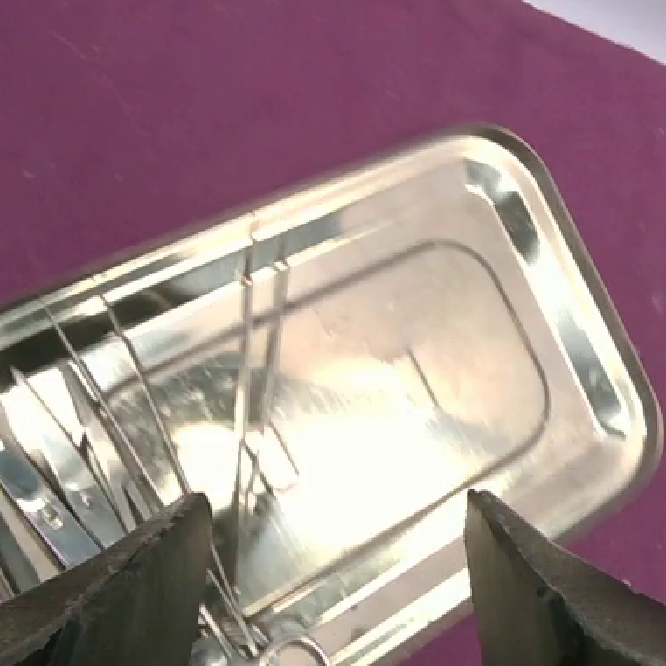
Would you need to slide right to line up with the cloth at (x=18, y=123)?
no
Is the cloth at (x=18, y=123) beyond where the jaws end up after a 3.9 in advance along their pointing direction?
yes
